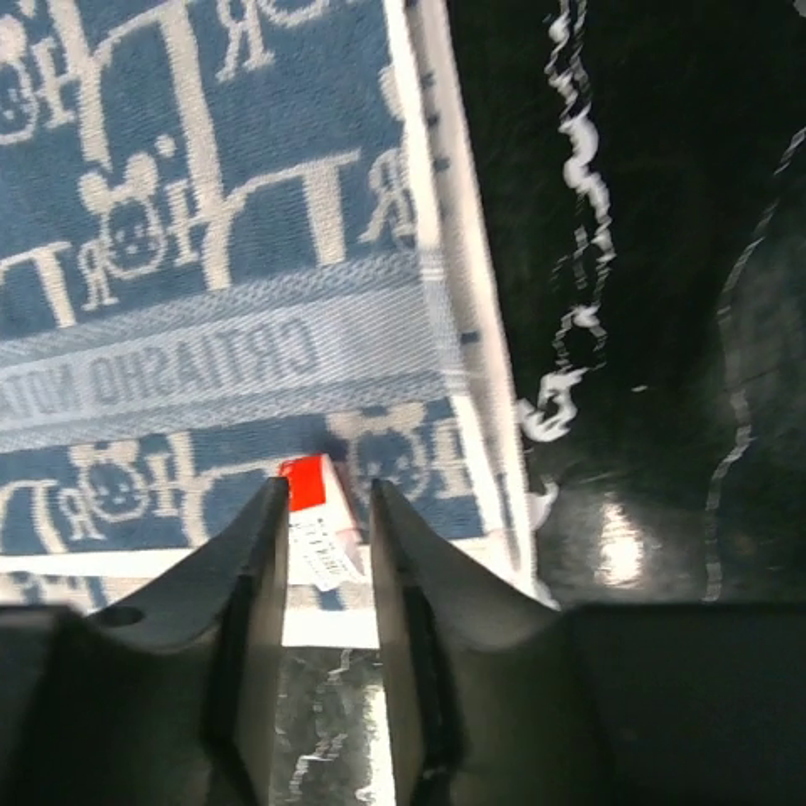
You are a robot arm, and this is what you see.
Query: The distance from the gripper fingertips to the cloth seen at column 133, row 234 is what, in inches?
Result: approx. 4.9 in
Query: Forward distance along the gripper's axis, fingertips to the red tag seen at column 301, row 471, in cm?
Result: approx. 3.1 cm
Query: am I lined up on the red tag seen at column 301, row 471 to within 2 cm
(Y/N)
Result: N
